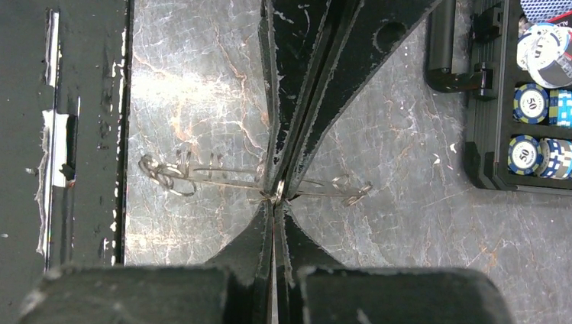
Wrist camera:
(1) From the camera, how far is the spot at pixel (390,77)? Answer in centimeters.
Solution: 36.8 centimetres
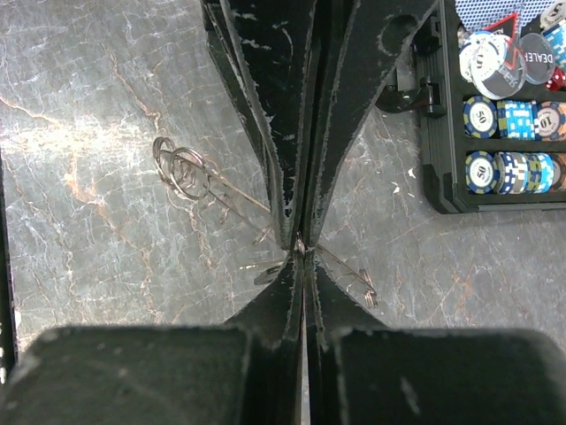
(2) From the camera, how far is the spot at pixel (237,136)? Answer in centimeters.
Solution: 34.0 centimetres
